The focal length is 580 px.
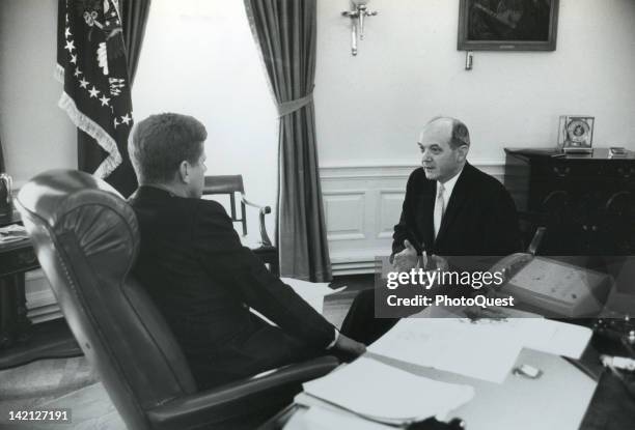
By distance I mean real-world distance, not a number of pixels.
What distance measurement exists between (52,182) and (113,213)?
0.43 feet

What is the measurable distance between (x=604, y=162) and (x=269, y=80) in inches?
88.9

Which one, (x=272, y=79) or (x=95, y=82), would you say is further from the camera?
(x=272, y=79)

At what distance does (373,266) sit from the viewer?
4273mm

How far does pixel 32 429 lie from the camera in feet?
7.49

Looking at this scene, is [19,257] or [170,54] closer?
[19,257]

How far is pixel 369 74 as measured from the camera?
406cm

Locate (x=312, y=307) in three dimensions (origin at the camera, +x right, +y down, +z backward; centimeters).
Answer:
(-1, 26, -161)

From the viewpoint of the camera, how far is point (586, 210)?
387 cm

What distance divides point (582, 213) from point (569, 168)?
1.10ft

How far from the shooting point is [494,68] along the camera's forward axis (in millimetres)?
4176

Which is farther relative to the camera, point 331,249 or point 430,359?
point 331,249

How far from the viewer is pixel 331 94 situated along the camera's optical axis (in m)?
4.03

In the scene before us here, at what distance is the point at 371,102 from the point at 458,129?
1775 mm

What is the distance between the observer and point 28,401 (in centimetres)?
254

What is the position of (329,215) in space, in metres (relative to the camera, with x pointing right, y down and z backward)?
(0.09, 0.00, -4.16)

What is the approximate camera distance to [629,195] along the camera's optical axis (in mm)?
3859

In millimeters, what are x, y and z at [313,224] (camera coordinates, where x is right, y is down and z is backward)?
(-25, 64, -3980)

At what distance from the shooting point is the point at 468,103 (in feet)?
13.8

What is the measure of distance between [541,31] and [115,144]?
119 inches

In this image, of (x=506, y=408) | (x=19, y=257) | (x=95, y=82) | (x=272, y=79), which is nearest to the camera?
(x=506, y=408)

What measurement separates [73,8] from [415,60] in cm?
224

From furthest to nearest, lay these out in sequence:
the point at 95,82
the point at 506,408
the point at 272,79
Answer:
the point at 272,79, the point at 95,82, the point at 506,408
